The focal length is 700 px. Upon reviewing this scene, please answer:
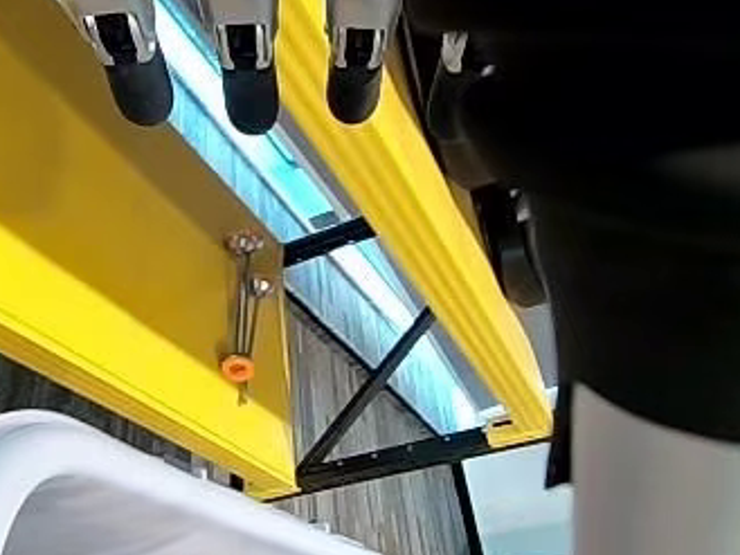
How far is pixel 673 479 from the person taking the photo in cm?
6.9

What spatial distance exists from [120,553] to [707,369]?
1.029 ft

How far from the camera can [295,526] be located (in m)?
0.384

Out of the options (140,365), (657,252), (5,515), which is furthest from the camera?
(140,365)

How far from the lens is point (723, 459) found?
0.066 m

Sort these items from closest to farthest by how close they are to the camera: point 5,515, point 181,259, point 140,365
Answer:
point 5,515
point 140,365
point 181,259

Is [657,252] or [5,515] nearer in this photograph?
[657,252]

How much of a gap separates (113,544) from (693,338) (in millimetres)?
302

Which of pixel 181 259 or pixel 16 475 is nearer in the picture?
pixel 16 475

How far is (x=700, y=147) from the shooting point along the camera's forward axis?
0.180ft

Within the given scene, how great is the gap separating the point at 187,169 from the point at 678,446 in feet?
2.992

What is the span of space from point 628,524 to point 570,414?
0.038 ft

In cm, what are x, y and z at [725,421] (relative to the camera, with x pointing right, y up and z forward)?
(3.0, -1.2, 6.4)

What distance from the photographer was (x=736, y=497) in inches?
2.64

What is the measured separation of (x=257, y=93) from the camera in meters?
0.186

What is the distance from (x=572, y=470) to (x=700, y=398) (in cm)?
2.0

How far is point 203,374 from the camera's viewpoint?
31.74 inches

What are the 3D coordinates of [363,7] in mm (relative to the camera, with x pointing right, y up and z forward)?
(-2, 60, 160)

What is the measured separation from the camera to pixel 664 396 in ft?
0.214

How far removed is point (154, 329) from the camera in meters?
0.747

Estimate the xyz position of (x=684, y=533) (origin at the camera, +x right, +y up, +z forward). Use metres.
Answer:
(0.029, -0.024, 0.071)

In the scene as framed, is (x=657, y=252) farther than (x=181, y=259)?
No
